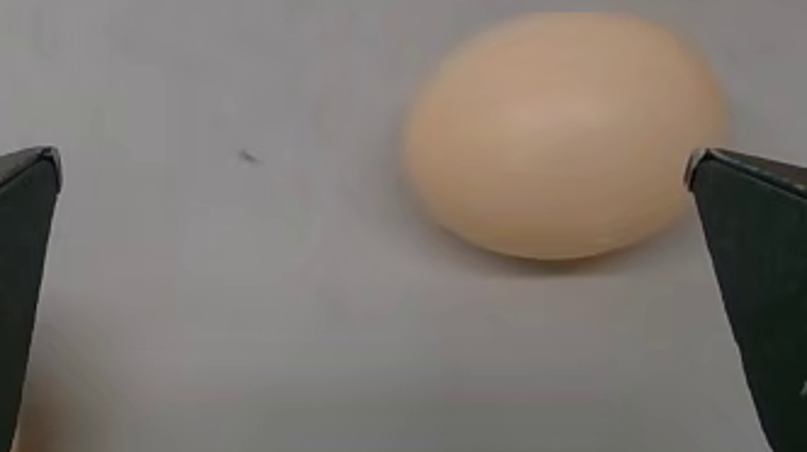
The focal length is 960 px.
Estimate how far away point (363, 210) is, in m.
0.168
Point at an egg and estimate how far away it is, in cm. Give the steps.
Pixel: (552, 134)
Endpoints: (404, 137), (723, 137)
Size in the image = 723 - 404 = 319 px
Real size ~ 5.0 cm
Depth = focal length * real size / size in the image = 960 * 5.0 / 319 = 15.0 cm
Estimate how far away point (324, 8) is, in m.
0.194
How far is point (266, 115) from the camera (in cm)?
18.2
